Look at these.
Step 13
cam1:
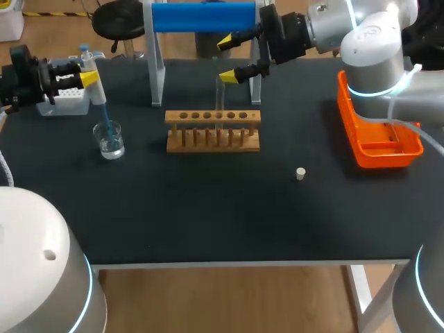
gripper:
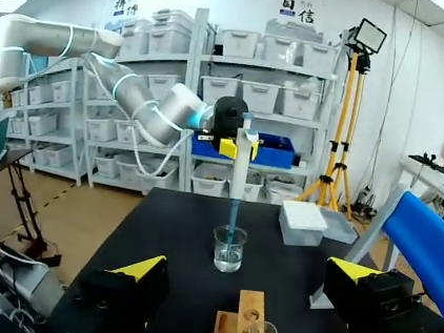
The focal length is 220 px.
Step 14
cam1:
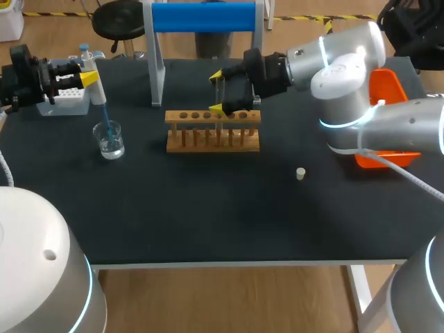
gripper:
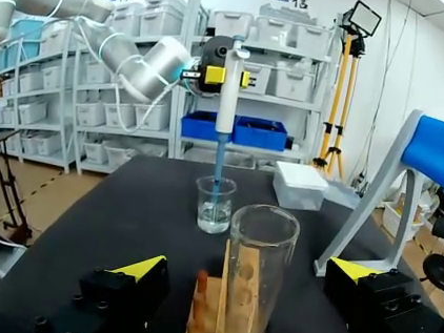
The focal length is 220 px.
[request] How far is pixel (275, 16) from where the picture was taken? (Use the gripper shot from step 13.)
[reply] 1.87 m
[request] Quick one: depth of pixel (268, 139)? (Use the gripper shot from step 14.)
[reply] 1.69 m
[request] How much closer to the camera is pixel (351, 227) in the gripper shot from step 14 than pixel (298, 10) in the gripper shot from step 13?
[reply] 1.55 m
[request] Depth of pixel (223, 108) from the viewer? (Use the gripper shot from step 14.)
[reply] 0.31 m
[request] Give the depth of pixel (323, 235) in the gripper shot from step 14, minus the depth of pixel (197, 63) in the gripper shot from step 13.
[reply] -1.28 m
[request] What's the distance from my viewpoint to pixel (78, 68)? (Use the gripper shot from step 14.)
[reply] 1.75 m
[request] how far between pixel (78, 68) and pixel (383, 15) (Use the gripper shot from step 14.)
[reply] 3.34 m
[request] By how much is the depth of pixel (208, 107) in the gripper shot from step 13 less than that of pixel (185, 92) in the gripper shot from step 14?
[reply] 1.14 m
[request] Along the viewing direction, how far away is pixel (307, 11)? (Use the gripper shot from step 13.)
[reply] 1.79 m
